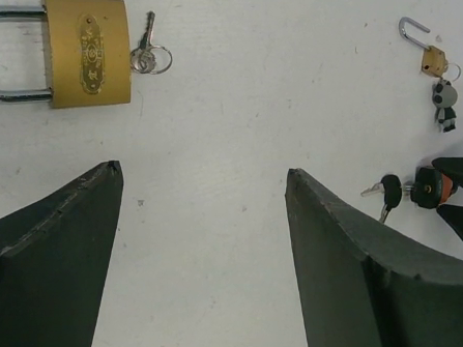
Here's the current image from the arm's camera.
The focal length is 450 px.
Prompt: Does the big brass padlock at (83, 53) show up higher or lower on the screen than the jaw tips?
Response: Higher.

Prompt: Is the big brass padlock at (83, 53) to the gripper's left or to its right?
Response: Left.

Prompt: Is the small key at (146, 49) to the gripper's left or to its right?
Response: Left.

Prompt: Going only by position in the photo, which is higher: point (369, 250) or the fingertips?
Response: The fingertips.

